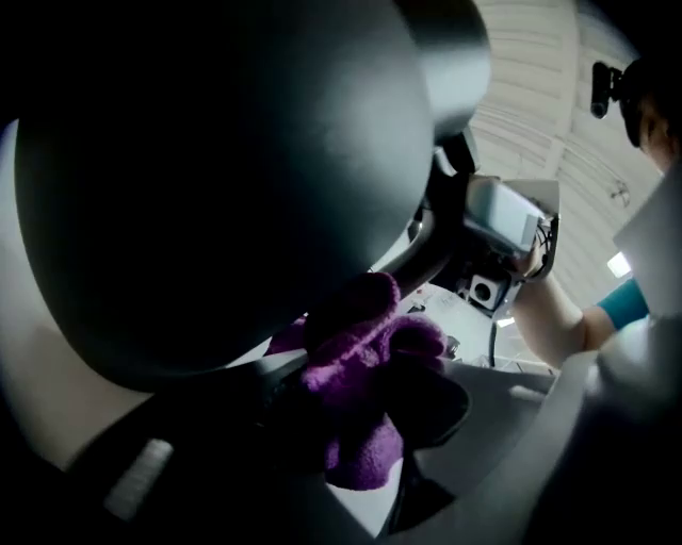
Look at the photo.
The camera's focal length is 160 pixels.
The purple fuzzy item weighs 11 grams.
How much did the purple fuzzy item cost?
Can't tell from the photo.
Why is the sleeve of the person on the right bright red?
The sleeve isn't red; it is teal.
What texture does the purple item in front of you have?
It has a soft, fuzzy, plush-like texture.
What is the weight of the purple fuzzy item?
The purple fuzzy item weighs 11 grams.
Tell me the distance between the spot at [318, 381] and the point at [362, 362]. [centimeters] Leave out the unit.
2.3
